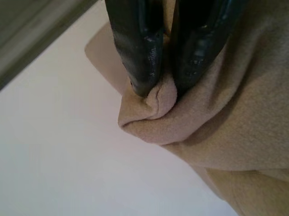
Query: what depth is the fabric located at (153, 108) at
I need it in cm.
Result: 8.0 centimetres, roughly.
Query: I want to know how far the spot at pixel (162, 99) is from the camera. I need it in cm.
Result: Depth: 7.7 centimetres.
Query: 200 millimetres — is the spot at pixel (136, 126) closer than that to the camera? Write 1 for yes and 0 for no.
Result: 1
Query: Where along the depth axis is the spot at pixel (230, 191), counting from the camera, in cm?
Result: Roughly 10.9 centimetres.
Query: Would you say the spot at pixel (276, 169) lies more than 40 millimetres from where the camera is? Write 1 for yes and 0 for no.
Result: 1
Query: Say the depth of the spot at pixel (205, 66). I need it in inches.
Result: The depth is 2.5 inches.
